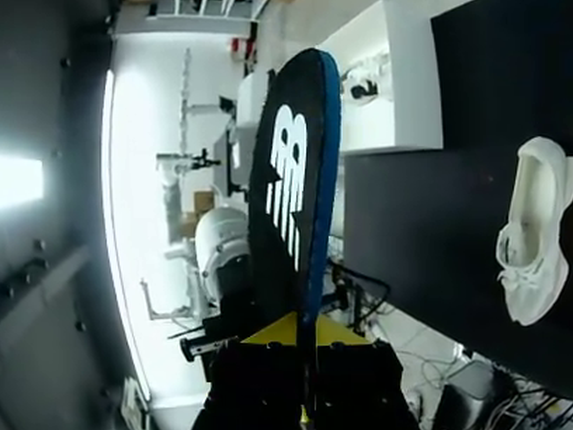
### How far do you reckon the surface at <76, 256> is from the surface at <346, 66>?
4.53 m

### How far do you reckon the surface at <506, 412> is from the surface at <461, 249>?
0.98 m

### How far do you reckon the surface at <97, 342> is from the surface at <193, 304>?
4.05 m

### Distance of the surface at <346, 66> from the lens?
0.71 m

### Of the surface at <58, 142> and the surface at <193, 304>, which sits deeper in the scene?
The surface at <58, 142>

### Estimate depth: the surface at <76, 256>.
3.63 m

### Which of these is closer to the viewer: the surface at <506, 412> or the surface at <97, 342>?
The surface at <506, 412>

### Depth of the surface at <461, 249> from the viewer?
0.51 m

